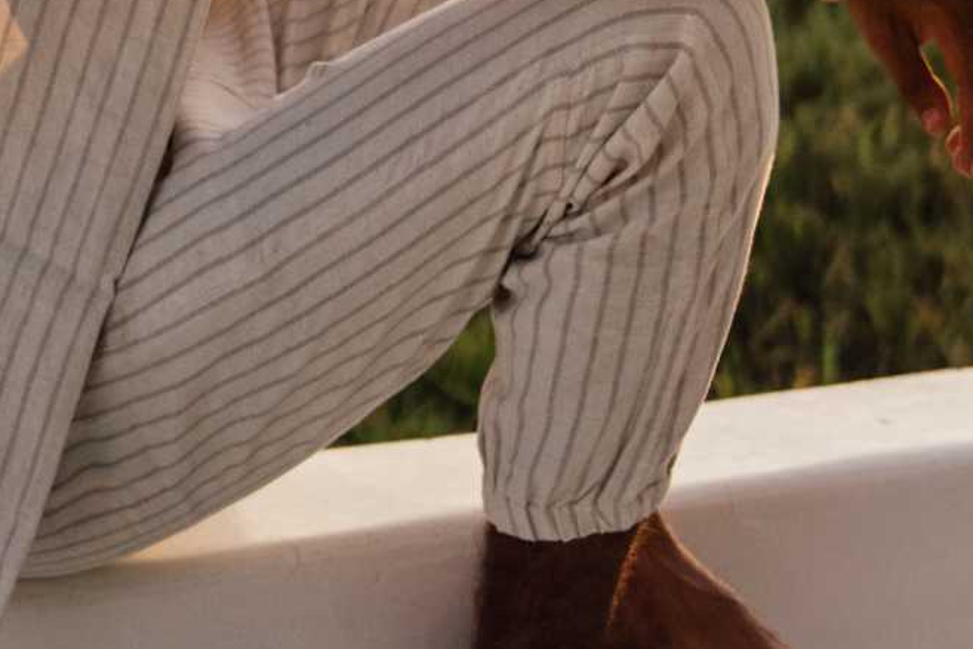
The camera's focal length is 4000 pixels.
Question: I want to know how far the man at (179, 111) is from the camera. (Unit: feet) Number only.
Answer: 7.5

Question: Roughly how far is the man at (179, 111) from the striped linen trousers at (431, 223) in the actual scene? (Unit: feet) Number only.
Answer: 0.7

